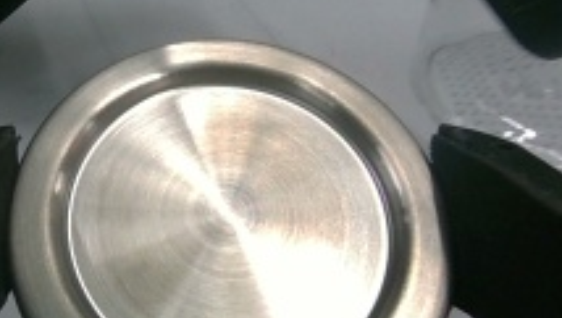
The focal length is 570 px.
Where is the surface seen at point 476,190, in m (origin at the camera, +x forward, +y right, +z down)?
(0.087, 0.027, 0.004)

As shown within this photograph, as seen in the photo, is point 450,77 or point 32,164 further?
point 450,77

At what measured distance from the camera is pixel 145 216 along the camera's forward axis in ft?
0.262

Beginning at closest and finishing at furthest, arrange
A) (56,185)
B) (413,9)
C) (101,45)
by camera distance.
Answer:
(56,185)
(101,45)
(413,9)

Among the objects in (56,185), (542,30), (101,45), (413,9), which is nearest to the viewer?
(56,185)

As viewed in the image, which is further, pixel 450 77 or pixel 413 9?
pixel 413 9

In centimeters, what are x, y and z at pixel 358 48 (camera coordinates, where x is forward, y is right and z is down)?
(33.5, 4.2, -6.3)

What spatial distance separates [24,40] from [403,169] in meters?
0.292

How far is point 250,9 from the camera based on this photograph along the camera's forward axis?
0.355m

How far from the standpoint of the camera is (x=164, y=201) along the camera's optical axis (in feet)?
0.268

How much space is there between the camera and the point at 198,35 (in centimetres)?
33.3

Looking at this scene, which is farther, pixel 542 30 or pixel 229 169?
pixel 542 30

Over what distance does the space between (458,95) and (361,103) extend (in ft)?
0.762

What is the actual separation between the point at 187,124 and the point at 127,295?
0.028 meters

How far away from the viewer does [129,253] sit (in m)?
0.077

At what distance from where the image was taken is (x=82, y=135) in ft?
0.272

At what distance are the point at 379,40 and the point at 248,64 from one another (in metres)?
0.261

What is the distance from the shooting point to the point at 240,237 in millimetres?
81

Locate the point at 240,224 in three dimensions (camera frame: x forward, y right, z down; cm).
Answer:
(8.2, -0.6, 0.9)

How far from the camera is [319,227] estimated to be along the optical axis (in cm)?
8.3

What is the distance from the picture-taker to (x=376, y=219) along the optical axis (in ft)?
0.278

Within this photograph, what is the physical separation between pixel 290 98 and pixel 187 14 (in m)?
0.272
